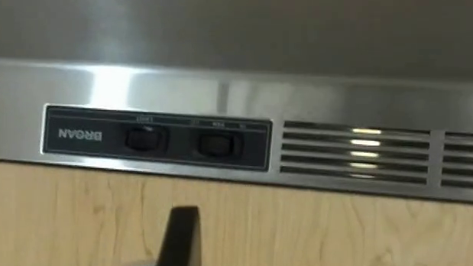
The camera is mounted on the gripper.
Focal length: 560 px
the black switch panel grasp width = 2.9 centimeters
the black switch panel tip-to-tip length = 14.3 centimeters
